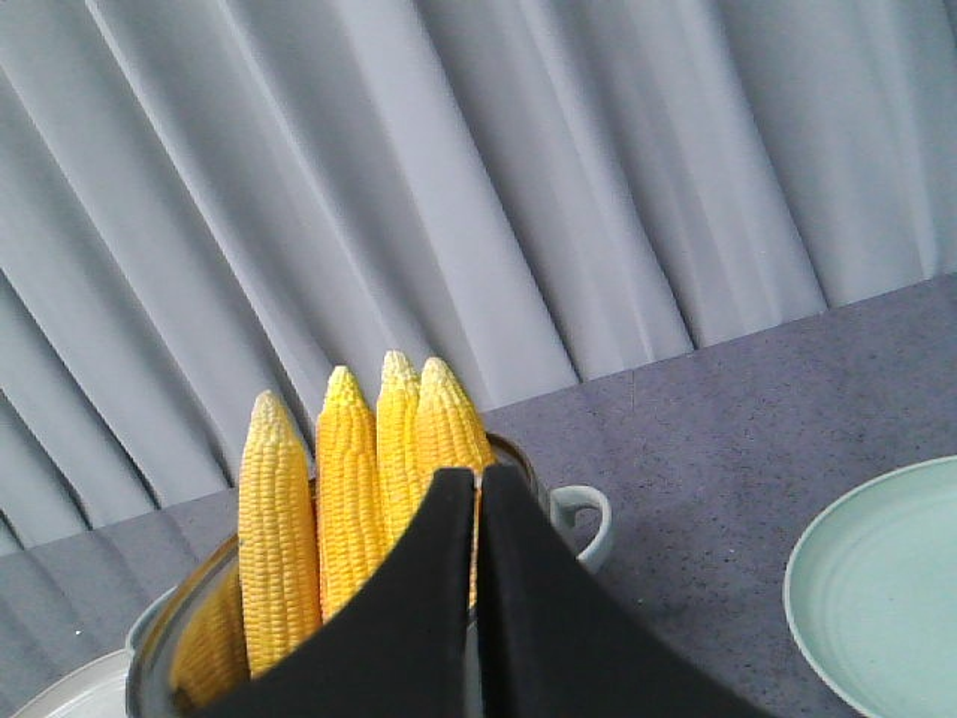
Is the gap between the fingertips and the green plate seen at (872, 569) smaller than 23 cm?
No.
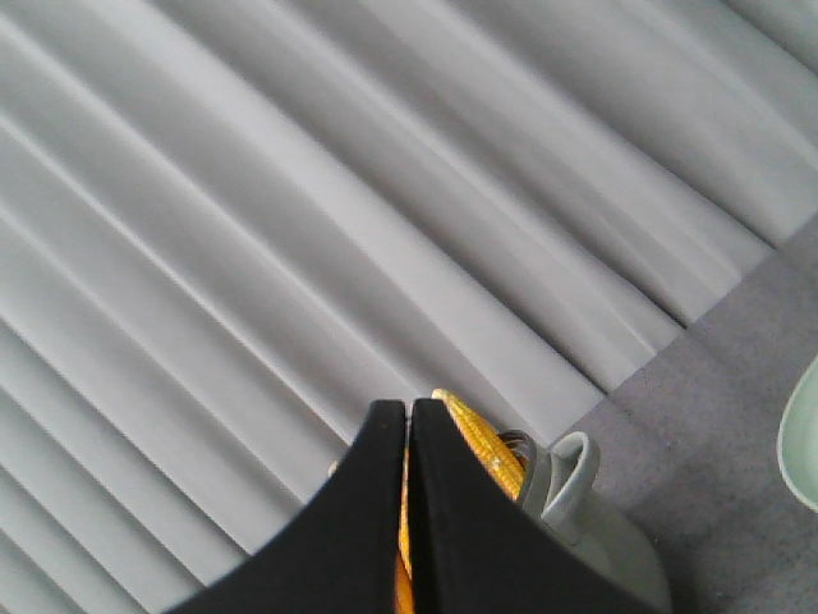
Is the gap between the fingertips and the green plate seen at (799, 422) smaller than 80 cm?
Yes.
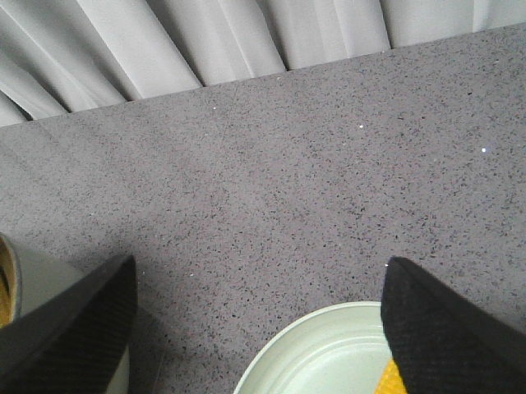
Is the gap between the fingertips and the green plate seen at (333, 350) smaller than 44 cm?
Yes.
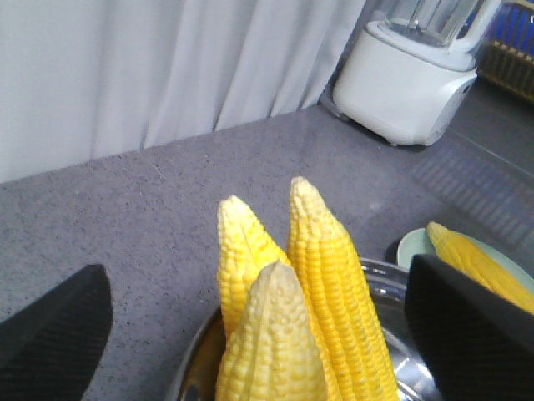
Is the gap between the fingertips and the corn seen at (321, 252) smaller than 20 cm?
Yes.
